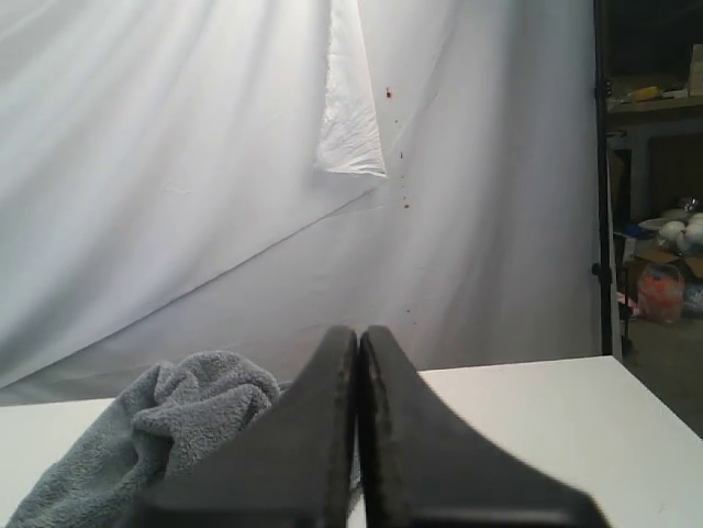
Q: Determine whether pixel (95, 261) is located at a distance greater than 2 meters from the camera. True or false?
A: false
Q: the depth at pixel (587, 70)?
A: 1.19 meters
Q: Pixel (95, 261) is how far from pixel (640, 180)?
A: 3.40 meters
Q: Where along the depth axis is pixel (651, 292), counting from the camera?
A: 2.65 meters
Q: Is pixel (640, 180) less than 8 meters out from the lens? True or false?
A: true
